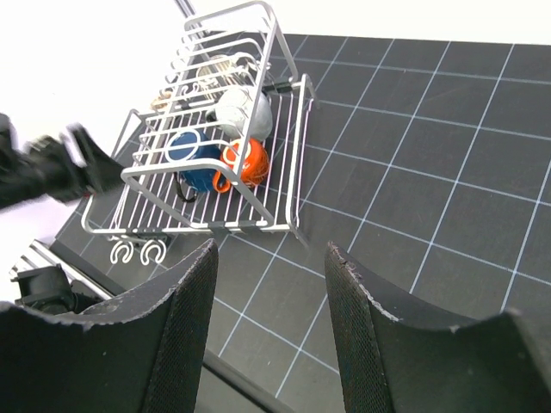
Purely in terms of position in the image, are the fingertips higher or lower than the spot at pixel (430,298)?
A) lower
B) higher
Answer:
B) higher
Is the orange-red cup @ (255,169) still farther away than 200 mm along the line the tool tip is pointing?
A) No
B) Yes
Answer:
B) Yes
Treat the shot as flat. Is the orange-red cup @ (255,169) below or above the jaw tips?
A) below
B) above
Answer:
B) above
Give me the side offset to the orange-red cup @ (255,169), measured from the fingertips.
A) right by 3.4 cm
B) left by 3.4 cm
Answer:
B) left by 3.4 cm
